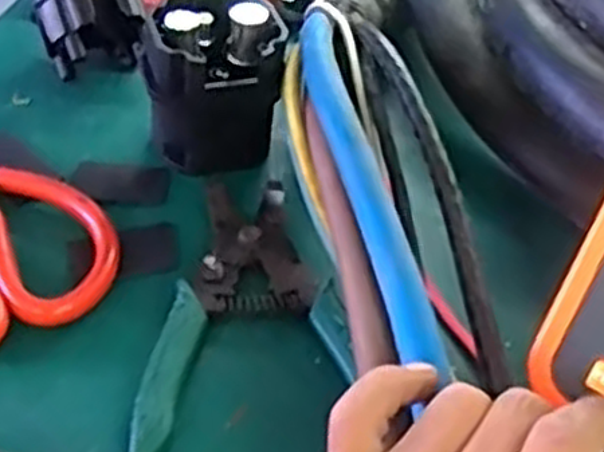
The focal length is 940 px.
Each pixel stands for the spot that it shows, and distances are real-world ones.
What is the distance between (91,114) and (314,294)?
0.194 meters

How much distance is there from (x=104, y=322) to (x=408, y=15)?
25.7cm

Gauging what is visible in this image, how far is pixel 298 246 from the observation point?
0.442 m

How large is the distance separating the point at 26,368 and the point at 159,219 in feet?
0.336

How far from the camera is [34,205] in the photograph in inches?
17.87

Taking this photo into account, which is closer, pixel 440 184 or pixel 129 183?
pixel 440 184

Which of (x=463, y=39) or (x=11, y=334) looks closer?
(x=11, y=334)

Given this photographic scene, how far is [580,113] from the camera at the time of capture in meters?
0.418

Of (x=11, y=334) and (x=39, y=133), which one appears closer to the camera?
(x=11, y=334)

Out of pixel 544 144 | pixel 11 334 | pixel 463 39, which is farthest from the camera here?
pixel 463 39

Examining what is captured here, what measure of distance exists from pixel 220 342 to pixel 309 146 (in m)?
0.094

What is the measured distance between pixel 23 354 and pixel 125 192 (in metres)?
0.108

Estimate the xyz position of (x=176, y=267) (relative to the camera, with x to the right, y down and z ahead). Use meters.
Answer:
(-0.057, 0.019, 0.427)

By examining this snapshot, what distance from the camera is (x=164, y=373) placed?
374mm

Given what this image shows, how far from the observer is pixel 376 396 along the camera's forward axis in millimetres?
313

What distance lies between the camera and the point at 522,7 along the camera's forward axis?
18.47 inches

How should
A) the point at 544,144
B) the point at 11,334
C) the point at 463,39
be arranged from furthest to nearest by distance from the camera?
the point at 463,39 > the point at 544,144 > the point at 11,334

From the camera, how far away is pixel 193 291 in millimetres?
410

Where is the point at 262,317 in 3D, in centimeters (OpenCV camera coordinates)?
(-1.7, 3.9, 40.8)

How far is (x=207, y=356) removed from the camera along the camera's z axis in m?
0.389

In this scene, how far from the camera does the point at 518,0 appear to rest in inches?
18.71

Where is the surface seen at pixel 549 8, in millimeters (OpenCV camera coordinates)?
(121, -107, 462)

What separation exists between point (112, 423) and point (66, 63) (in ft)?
0.832
